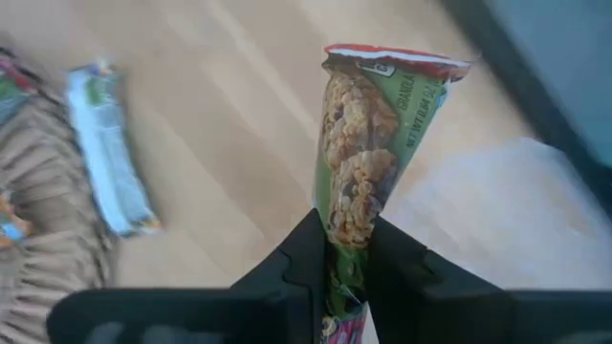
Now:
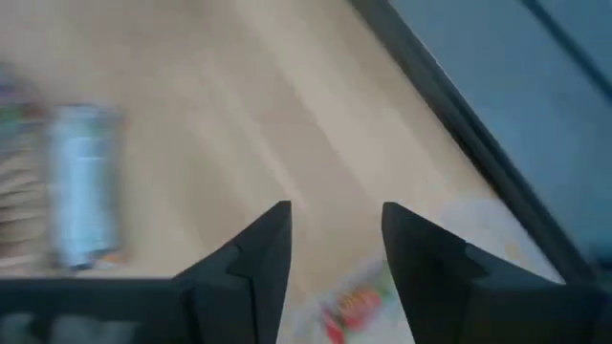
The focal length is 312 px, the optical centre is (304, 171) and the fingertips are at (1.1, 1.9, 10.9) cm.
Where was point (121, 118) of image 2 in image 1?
[125, 72]
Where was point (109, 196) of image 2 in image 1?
[131, 159]
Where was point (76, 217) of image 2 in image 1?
[107, 190]
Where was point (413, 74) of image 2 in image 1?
out of view
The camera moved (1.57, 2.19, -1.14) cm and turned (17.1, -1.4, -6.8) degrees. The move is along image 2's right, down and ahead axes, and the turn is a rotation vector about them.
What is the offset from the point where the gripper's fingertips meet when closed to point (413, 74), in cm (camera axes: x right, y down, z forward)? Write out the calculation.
Same point in image 1: out of view, so can't triangulate
Depth by eye ≈ 30.4 cm
Right of the camera = (x − centre x) × depth / focal length = (413 − 304) × 30.4 / 312 = 10.6 cm
Down from the camera = (y − centre y) × depth / focal length = (74 − 171) × 30.4 / 312 = -9.5 cm
From the fingertips = (right, down, depth) − fingertips = (10.6, -9.5, 30.4) − (1.1, 1.9, 10.9) = (9.5, -11.4, 19.5) cm
Between the fingers? no
